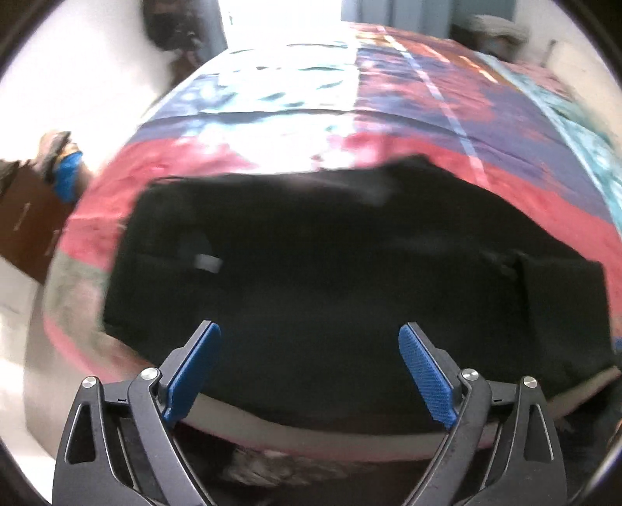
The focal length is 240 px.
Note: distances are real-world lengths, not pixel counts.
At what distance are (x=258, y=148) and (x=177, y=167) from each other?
0.399ft

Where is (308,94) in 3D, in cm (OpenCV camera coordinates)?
(0.2, -30.2, 36.4)

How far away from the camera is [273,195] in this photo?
21.5cm

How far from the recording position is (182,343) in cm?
16.7

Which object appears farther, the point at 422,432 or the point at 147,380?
the point at 422,432

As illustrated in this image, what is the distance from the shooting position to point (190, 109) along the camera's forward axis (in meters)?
0.382

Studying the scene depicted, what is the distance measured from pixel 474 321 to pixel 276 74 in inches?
23.33

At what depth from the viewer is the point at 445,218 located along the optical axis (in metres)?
0.204

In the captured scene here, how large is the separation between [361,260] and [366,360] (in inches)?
3.03

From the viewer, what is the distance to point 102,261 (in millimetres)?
224

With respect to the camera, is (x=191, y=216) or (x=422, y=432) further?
(x=191, y=216)

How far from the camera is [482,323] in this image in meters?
0.159

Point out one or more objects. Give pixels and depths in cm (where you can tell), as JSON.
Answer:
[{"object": "small white tag", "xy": [208, 263], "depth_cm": 19.5}, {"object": "brown cardboard box", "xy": [27, 222]}]

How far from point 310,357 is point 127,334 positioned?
0.577ft

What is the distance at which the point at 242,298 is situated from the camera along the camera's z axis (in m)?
0.179

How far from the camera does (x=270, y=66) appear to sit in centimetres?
47.2

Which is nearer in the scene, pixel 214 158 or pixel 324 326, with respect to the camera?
pixel 324 326

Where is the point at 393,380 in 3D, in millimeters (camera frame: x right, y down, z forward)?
(60, 84, 146)
